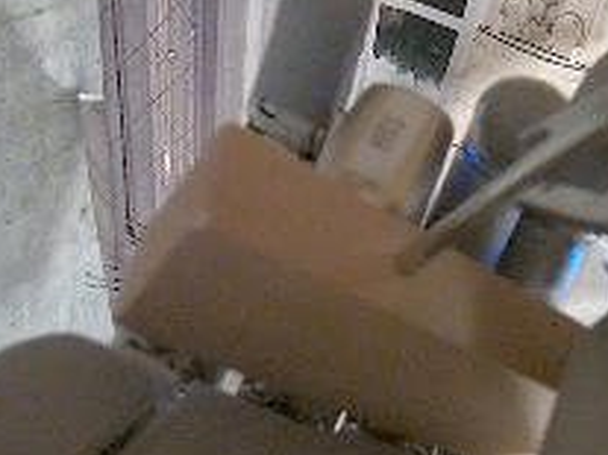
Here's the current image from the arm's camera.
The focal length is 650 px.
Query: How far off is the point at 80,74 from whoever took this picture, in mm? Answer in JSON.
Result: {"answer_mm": 955}
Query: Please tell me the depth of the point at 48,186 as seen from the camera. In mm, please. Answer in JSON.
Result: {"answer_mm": 971}
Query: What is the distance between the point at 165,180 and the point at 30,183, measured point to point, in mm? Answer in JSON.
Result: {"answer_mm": 206}
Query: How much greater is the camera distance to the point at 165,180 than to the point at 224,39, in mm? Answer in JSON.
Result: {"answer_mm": 119}
